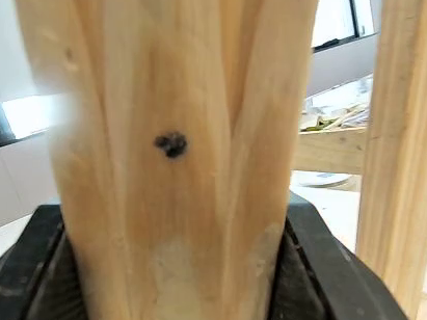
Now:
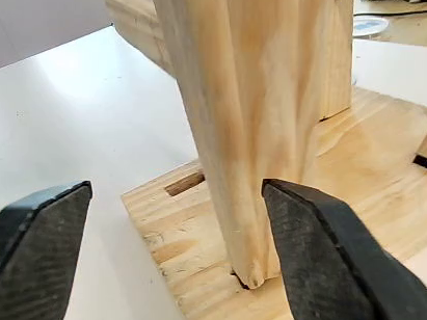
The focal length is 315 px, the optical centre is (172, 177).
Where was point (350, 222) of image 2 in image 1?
on the gripper
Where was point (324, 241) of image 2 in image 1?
on the gripper
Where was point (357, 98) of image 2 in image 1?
hidden
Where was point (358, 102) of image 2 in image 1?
hidden
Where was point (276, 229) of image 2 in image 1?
on the gripper
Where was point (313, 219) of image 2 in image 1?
on the gripper
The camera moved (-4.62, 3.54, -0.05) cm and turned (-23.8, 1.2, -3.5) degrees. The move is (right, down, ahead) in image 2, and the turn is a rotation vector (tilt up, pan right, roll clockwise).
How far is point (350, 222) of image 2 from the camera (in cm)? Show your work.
Same point in image 1: it moves with the camera, so can't triangulate
Depth ≈ 6.6 cm
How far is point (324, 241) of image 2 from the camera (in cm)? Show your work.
Same point in image 1: it moves with the camera, so can't triangulate
Depth ≈ 6.5 cm
